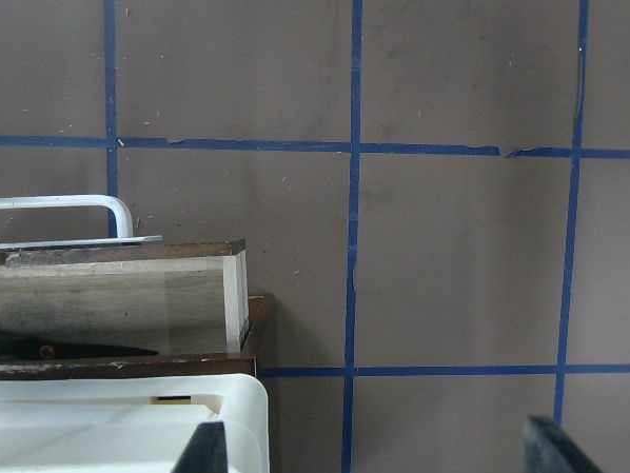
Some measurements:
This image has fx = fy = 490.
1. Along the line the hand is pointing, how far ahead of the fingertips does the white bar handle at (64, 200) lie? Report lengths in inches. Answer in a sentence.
In the pointing direction, the distance still to close between the jaws and the white bar handle at (64, 200) is 13.2in.
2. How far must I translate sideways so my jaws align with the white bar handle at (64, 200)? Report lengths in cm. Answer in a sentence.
The lateral move that lines the hand up with the white bar handle at (64, 200) is 28.6cm left.
